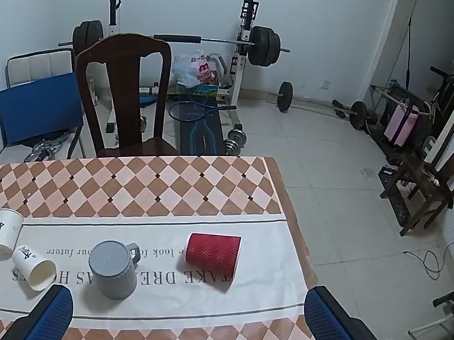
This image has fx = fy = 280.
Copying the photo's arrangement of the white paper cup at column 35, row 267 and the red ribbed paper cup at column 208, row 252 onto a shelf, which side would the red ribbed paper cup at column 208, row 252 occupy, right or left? Right
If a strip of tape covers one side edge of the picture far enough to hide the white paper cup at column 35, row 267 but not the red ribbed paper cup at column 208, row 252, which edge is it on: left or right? Left
